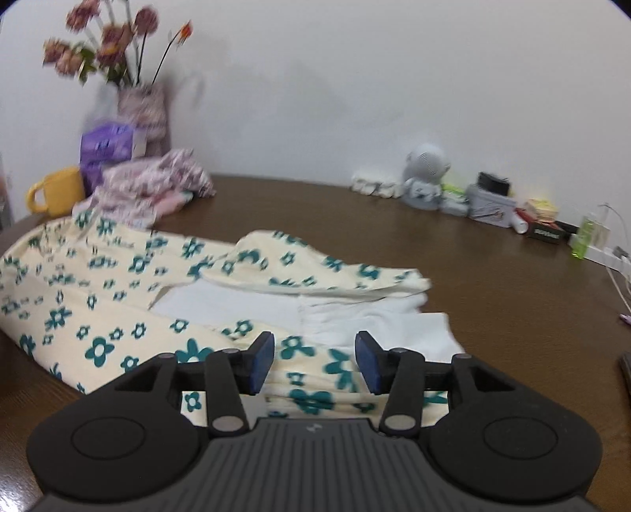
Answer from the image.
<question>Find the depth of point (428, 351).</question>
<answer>approx. 20 cm</answer>
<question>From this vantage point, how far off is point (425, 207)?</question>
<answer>approx. 56 cm</answer>
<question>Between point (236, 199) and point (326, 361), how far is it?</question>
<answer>approx. 40 cm</answer>
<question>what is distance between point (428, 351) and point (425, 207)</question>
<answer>approx. 43 cm</answer>
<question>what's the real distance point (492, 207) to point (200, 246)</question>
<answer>approx. 55 cm</answer>
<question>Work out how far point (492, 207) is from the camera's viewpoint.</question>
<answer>approx. 52 cm</answer>
